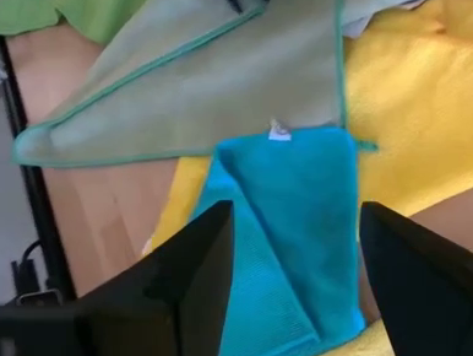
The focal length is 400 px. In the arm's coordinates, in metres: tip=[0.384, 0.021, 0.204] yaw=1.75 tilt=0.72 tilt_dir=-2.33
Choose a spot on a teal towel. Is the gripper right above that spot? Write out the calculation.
Teal towel: pixel (287, 179)
Where the gripper would land: (412, 226)
Gap right in the image ≈ -0.094 m
Gap up in the image ≈ 0.037 m
Image right, in the arm's axes = (cos(yaw), sin(yaw)) = (cos(1.75), sin(1.75)) = (-0.178, 0.984)
Image up, in the arm's axes = (-sin(yaw), cos(yaw)) = (-0.984, -0.178)
Move = gap right * image right + gap up * image up = -0.094 * (-0.178, 0.984) + 0.037 * (-0.984, -0.178) = (-0.020, -0.099) m
New position = tip + move = (0.384, 0.021) + (-0.020, -0.099) = (0.364, -0.078) m
Length of the move = sqrt((-0.020)^2 + (-0.099)^2) = 0.101 m
Lined up (within 0.02 m)? 0.101 >= 0.02, so no
